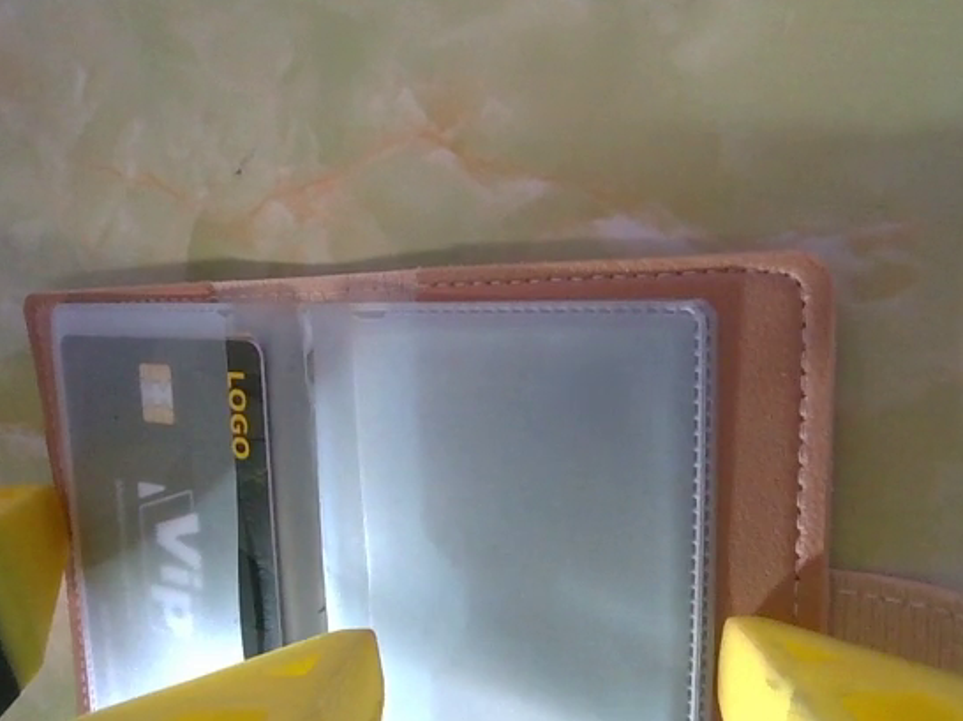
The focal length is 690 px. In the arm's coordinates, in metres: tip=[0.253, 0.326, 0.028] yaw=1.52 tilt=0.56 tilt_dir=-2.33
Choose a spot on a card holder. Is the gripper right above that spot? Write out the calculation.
Card holder: pixel (515, 492)
Spot straight below the gripper: (577, 628)
Error right in the image: about -0.009 m
Error up in the image: about 0.021 m
Image right, in the arm's axes = (cos(yaw), sin(yaw)) = (cos(1.52), sin(1.52)) = (0.051, 0.999)
Image up, in the arm's axes = (-sin(yaw), cos(yaw)) = (-0.999, 0.051)
Move = error right * image right + error up * image up = -0.009 * (0.051, 0.999) + 0.021 * (-0.999, 0.051) = (-0.021, -0.008) m
Goal = tip + move = (0.253, 0.326) + (-0.021, -0.008) = (0.232, 0.318) m
Length of the move = sqrt((-0.021)^2 + (-0.008)^2) = 0.022 m
Lined up (within 0.02 m)? 0.022 >= 0.02, so no
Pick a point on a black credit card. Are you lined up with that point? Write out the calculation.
Black credit card: pixel (163, 492)
Spot straight below the gripper: (577, 628)
Error right in the image: about -0.085 m
Error up in the image: about 0.015 m
Image right, in the arm's axes = (cos(yaw), sin(yaw)) = (cos(1.52), sin(1.52)) = (0.051, 0.999)
Image up, in the arm's axes = (-sin(yaw), cos(yaw)) = (-0.999, 0.051)
Move = error right * image right + error up * image up = -0.085 * (0.051, 0.999) + 0.015 * (-0.999, 0.051) = (-0.019, -0.084) m
Goal = tip + move = (0.253, 0.326) + (-0.019, -0.084) = (0.234, 0.242) m
Length of the move = sqrt((-0.019)^2 + (-0.084)^2) = 0.086 m
Lined up (within 0.02 m)? 0.086 >= 0.02, so no
